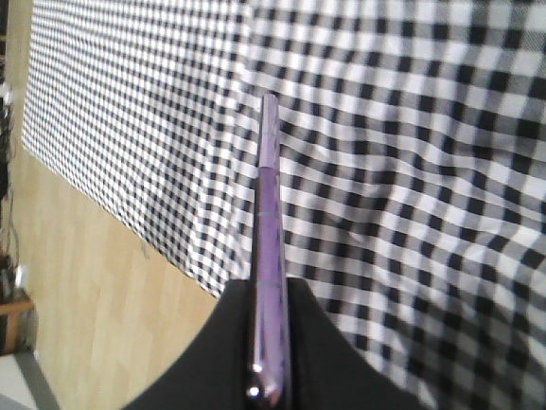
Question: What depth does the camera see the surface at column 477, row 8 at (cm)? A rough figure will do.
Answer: Estimated at 24 cm.

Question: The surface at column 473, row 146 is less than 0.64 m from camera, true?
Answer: Yes.

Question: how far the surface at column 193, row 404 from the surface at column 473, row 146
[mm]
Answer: Roughly 240 mm in a straight line.

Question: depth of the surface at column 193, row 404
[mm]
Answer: Maybe 66 mm.

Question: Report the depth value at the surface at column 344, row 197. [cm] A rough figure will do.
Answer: The surface at column 344, row 197 sits about 32 cm away.

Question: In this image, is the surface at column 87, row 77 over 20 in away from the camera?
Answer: Yes.

